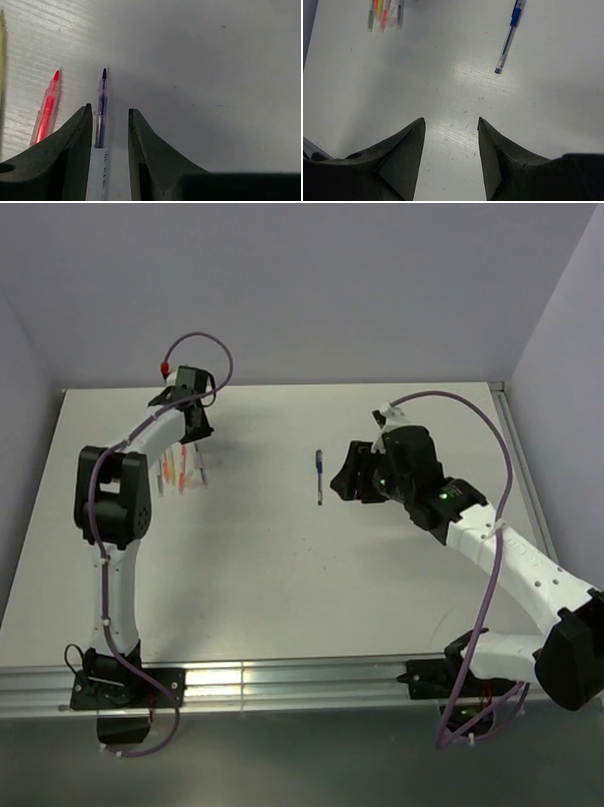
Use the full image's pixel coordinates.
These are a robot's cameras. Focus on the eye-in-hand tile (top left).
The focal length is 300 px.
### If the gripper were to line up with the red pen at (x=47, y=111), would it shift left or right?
Left.

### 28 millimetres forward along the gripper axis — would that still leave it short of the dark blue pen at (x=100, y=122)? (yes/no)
No.

